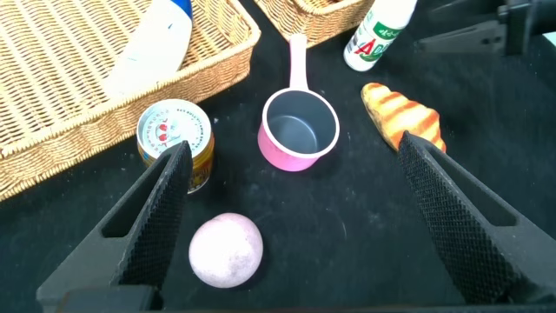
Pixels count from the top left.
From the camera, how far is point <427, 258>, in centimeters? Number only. 33.8
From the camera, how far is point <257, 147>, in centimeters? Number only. 34.5
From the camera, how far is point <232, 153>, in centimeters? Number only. 33.4
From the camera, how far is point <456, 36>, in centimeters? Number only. 29.7
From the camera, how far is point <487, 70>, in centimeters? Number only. 51.0
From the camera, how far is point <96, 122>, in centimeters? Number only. 25.7
